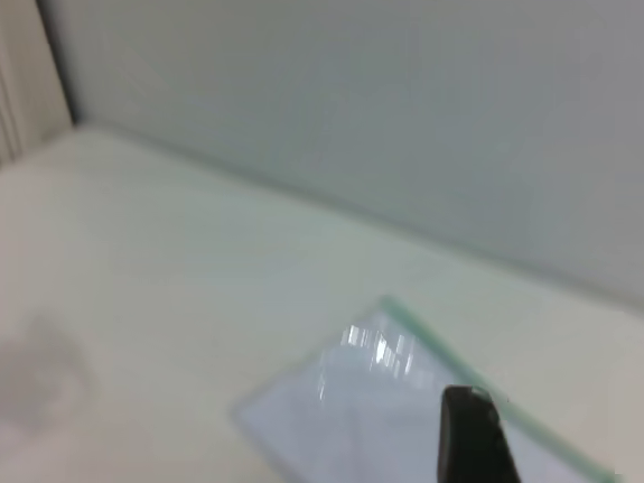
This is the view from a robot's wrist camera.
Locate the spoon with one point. I can't spot any spoon.
How far is the bag located at (x=351, y=421) from where the picture was taken? Use a full sentence. The range from the camera to the bag located at (x=351, y=421) is 66.4 cm.
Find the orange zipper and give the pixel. I can't answer that: there isn't an orange zipper in the photo.
